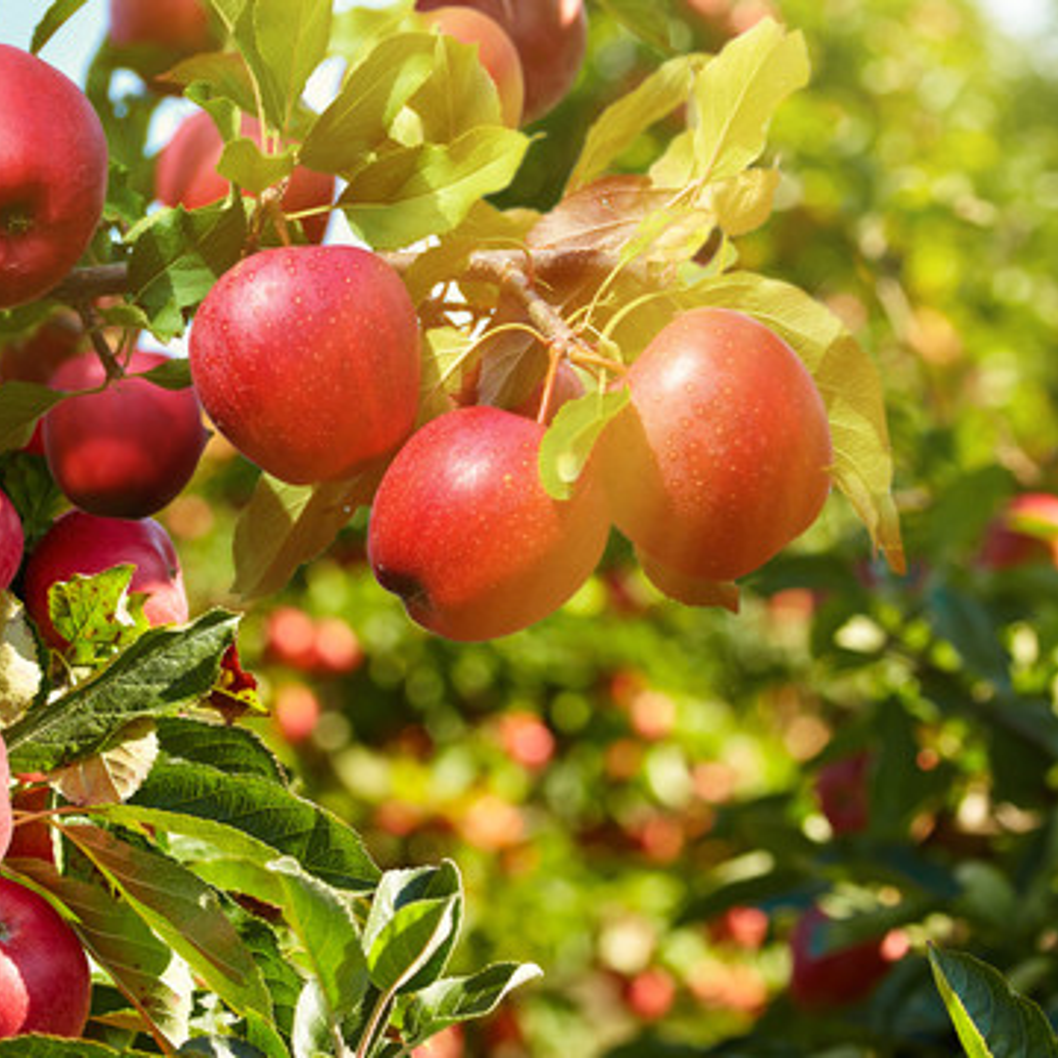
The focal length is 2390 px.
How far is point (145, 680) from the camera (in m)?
0.686
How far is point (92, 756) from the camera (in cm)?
70.3
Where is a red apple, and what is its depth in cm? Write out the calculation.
Position in the image: (718, 448)
Edges: (703, 577), (730, 310)
Size in the image = sqrt((730 - 703)^2 + (577 - 310)^2) = 268 px
Physical size ≈ 7.8 cm
Depth = focal length * physical size / size in the image = 2390 * 7.8 / 268 = 69.6 cm
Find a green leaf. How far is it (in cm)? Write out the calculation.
Position in the image: (251, 821)
Edges: (142, 786), (377, 868)
Size in the image = sqrt((377 - 142)^2 + (868 - 786)^2) = 249 px
Physical size ≈ 7.4 cm
Depth = focal length * physical size / size in the image = 2390 * 7.4 / 249 = 71.0 cm
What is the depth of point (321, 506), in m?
0.772
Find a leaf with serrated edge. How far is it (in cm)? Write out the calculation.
Position in the image: (124, 695)
Edges: (10, 759), (236, 621)
Size in the image = sqrt((236 - 10)^2 + (759 - 621)^2) = 265 px
Physical size ≈ 7.6 cm
Depth = focal length * physical size / size in the image = 2390 * 7.6 / 265 = 68.5 cm
